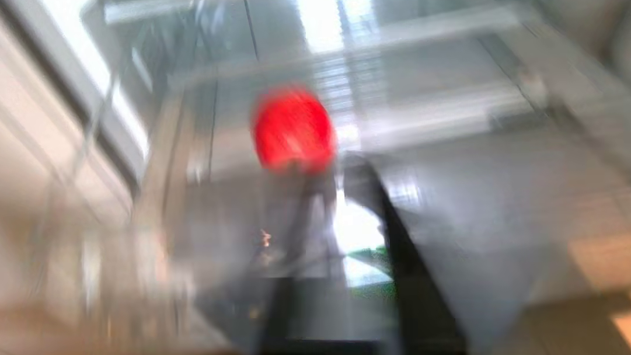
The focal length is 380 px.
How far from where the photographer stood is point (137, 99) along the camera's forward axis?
43.5 cm

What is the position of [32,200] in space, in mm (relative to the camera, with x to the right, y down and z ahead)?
(-398, 32, 523)

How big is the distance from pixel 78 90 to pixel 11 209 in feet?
0.864

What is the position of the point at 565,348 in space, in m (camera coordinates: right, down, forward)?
(0.640, 0.440, 0.991)

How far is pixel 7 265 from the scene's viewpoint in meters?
0.620

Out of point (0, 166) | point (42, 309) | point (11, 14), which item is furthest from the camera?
point (42, 309)

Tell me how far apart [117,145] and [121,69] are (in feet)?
0.319

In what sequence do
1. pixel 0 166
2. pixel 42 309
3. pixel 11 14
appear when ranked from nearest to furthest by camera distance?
1. pixel 11 14
2. pixel 0 166
3. pixel 42 309

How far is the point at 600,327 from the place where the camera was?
1014 millimetres

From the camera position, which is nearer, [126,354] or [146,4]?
[146,4]

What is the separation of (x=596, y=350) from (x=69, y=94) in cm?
125.1

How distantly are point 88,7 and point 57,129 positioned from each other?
0.167m

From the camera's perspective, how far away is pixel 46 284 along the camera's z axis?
67.2 cm

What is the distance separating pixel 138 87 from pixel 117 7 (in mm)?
90

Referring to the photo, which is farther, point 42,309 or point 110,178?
point 42,309

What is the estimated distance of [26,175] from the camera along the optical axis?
49.0cm

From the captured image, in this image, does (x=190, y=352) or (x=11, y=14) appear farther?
(x=190, y=352)

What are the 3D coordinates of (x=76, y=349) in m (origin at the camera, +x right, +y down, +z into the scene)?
(-0.562, 0.405, 0.882)

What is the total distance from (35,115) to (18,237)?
0.842ft

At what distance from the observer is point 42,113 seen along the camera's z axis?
42.9 cm

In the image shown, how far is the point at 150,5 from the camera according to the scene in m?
0.367

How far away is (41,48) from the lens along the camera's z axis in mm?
366

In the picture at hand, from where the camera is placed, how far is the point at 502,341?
1021 millimetres
